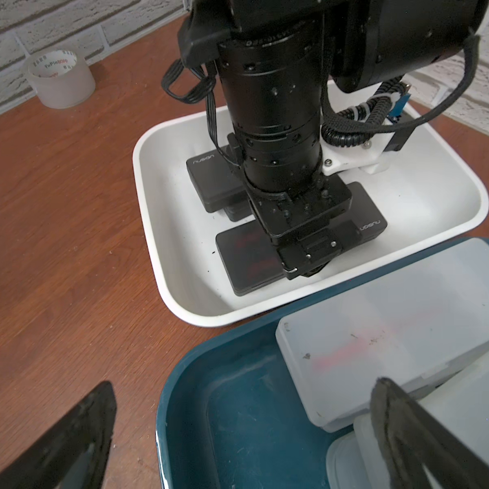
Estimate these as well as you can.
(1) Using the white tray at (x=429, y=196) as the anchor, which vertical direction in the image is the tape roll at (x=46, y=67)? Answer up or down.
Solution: Up
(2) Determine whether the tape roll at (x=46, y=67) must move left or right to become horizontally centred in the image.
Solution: Right
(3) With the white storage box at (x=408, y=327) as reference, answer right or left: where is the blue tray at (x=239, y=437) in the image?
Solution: Left
